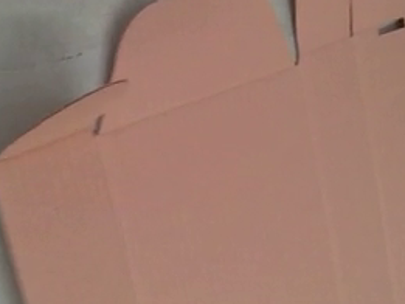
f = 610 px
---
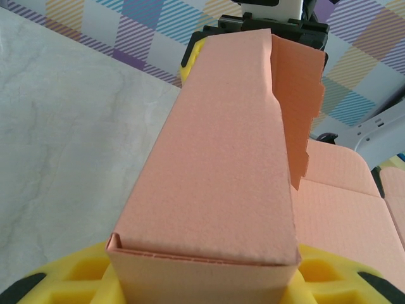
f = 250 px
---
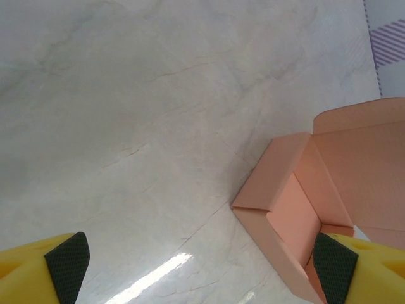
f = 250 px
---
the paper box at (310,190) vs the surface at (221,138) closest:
The surface at (221,138).
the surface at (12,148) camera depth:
130 mm.
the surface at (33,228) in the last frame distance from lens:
132 mm.
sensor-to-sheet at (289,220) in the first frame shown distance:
254 mm.
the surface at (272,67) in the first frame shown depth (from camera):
245 mm.
